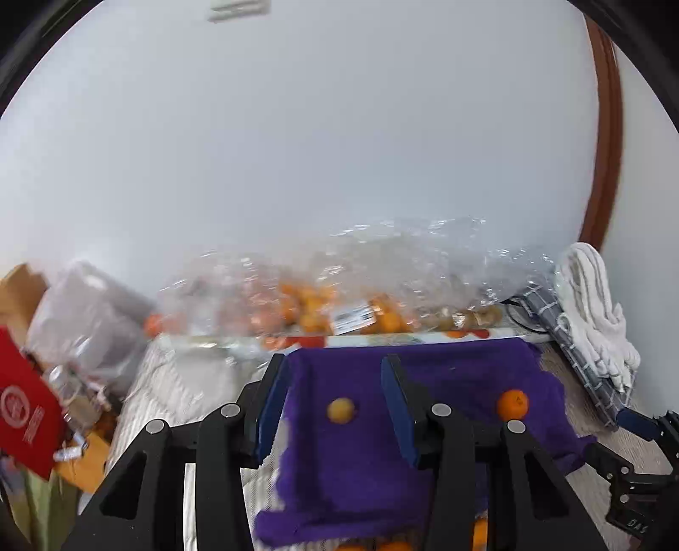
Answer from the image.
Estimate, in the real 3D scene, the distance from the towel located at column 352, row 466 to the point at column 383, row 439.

Roughly 46 millimeters.

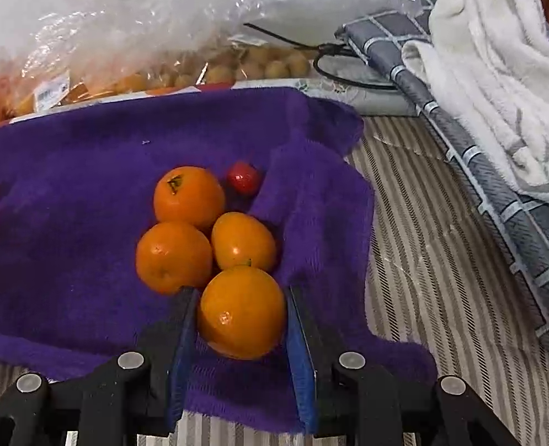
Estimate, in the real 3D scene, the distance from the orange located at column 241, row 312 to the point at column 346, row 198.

Roughly 97 millimeters.

